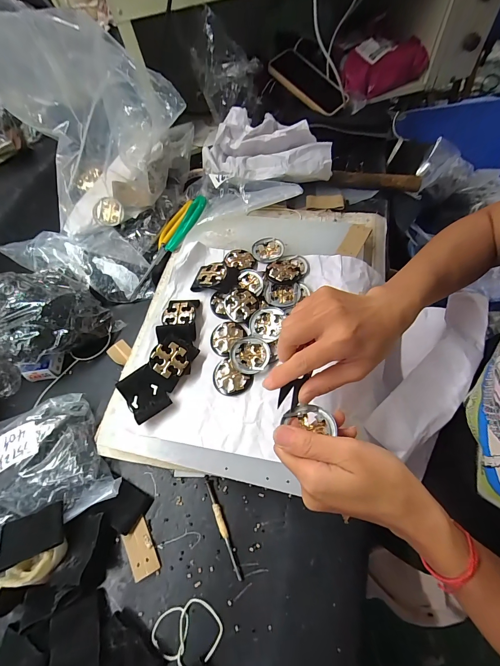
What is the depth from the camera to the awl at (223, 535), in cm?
31.5
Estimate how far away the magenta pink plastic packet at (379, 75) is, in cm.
61.0
